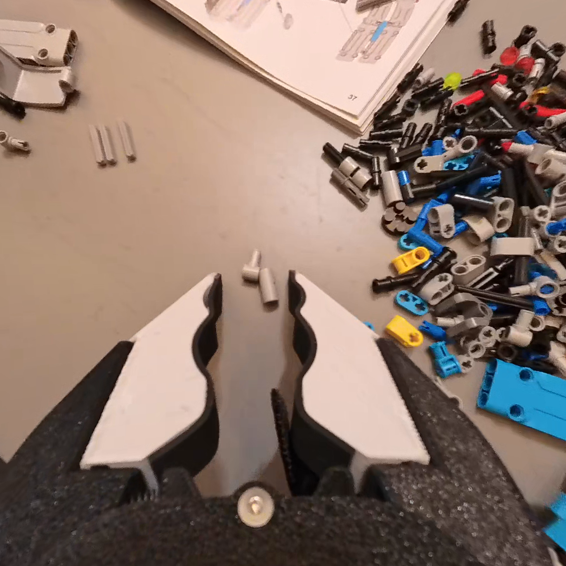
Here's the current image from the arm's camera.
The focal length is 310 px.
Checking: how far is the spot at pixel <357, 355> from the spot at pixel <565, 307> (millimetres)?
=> 114
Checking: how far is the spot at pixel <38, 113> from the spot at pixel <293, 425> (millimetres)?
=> 222
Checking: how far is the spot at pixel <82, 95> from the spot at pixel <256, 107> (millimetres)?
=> 102
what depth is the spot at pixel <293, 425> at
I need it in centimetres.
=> 7.8
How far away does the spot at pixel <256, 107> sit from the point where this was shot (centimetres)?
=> 18.1
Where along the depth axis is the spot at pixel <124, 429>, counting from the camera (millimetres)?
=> 63
